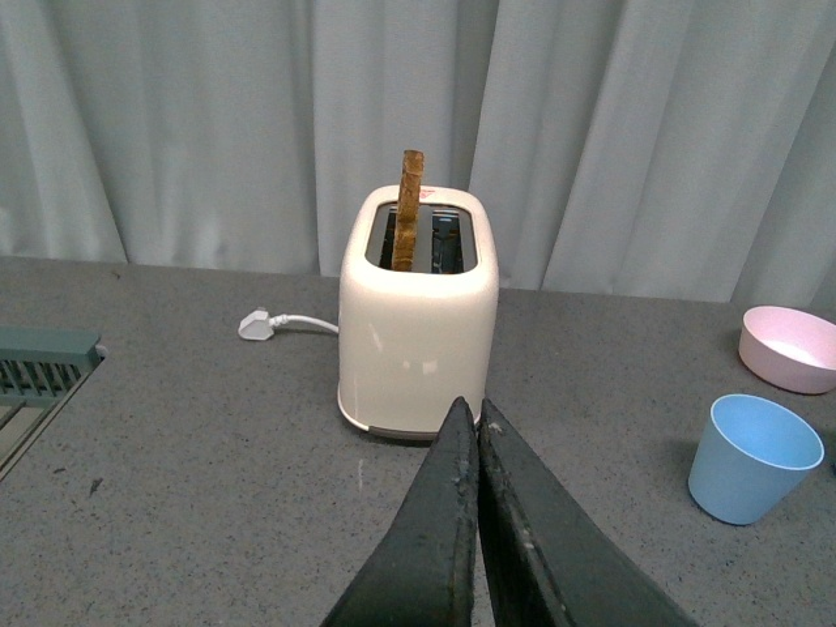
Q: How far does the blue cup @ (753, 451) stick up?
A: Its top is 84 mm up.
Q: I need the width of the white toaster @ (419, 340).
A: 120 mm or so.
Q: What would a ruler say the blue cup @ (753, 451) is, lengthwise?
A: Probably 102 mm.
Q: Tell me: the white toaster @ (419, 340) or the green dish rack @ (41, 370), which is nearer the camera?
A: Pretty sure it's the white toaster.
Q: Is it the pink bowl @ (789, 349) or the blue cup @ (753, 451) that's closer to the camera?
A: The blue cup, I think.
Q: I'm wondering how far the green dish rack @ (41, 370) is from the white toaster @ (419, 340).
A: Somewhere around 451 mm.
